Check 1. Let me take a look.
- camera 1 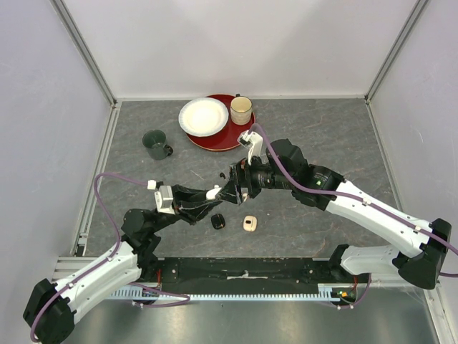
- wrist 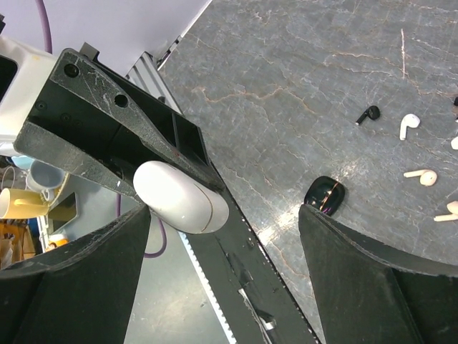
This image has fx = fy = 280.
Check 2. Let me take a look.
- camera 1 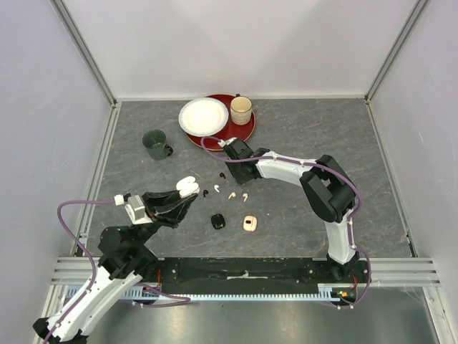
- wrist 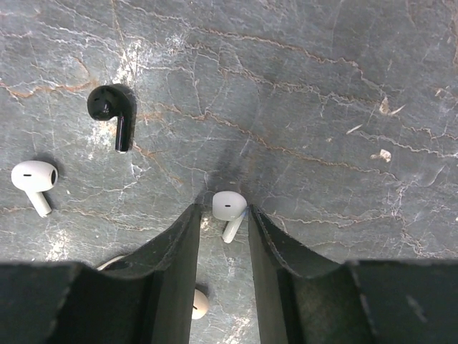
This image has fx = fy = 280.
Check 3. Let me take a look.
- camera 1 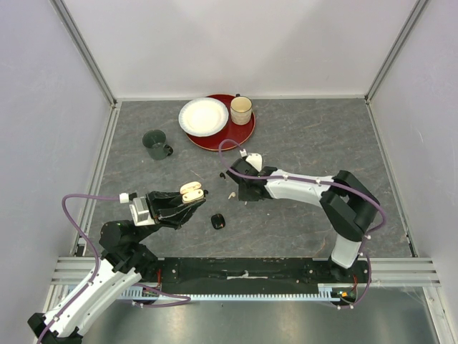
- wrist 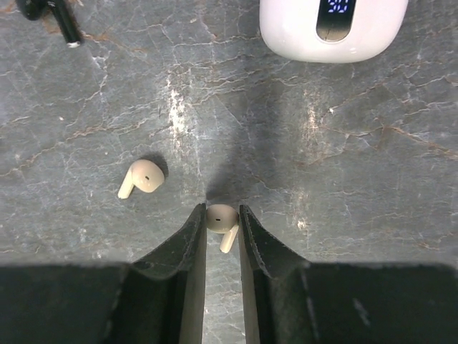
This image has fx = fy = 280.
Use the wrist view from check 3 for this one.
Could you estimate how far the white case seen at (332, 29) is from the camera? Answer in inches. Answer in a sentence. The white case seen at (332, 29) sits 3.9 inches from the camera.
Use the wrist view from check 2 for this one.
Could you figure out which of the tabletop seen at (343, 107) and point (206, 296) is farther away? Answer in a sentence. Between the tabletop seen at (343, 107) and point (206, 296), the one lying at greater depth is point (206, 296).
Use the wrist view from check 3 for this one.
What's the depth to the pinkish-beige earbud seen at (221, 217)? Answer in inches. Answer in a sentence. The camera's distance to the pinkish-beige earbud seen at (221, 217) comes out to 5.7 inches.
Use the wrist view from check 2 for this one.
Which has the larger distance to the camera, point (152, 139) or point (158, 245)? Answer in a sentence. From the camera's viewpoint, the farther of point (152, 139) and point (158, 245) is point (152, 139).
